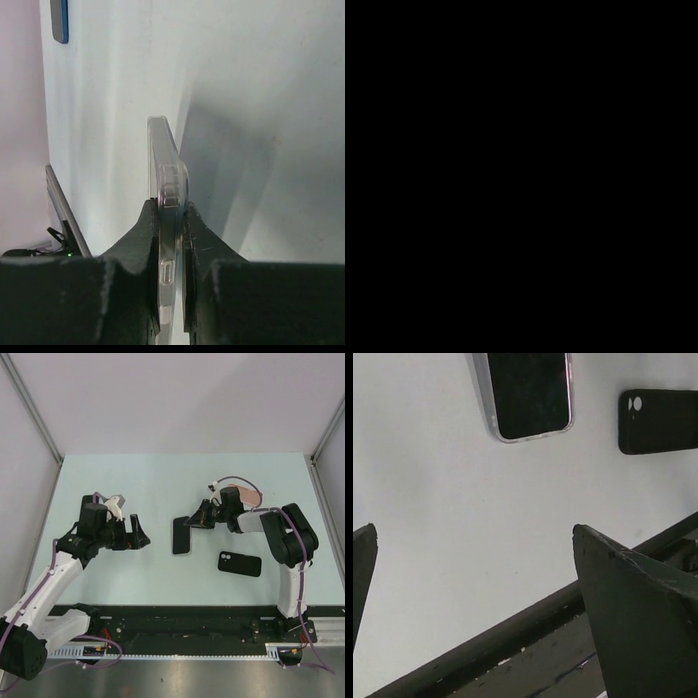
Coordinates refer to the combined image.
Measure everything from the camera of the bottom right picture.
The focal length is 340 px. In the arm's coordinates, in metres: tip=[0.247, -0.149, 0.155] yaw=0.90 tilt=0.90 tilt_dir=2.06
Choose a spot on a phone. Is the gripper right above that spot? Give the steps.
Phone: pixel (526, 361)
Going straight down, the gripper lands at: (396, 502)
Error right in the picture ≈ 0.122 m
Error up in the picture ≈ 0.126 m
Picture right, in the arm's axes = (cos(yaw), sin(yaw)) = (cos(0.90), sin(0.90)) = (0.622, 0.783)
Picture up, in the arm's axes = (-sin(yaw), cos(yaw)) = (-0.783, 0.622)
Move = error right * picture right + error up * picture up = 0.122 * (0.622, 0.783) + 0.126 * (-0.783, 0.622) = (-0.023, 0.174) m
New position = tip + move = (0.247, -0.149) + (-0.023, 0.174) = (0.224, 0.025) m
Length of the move = sqrt((-0.023)^2 + 0.174^2) = 0.176 m
Lined up (within 0.02 m)? 0.176 >= 0.02, so no
